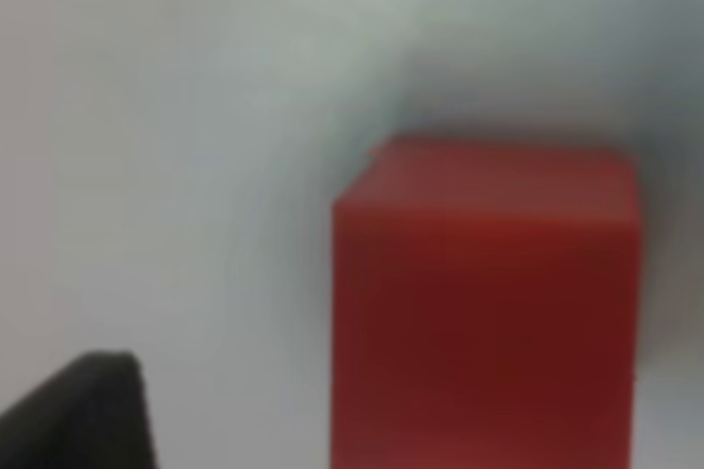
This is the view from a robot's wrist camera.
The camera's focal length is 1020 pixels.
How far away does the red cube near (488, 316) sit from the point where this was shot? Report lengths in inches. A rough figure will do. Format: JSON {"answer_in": 5}
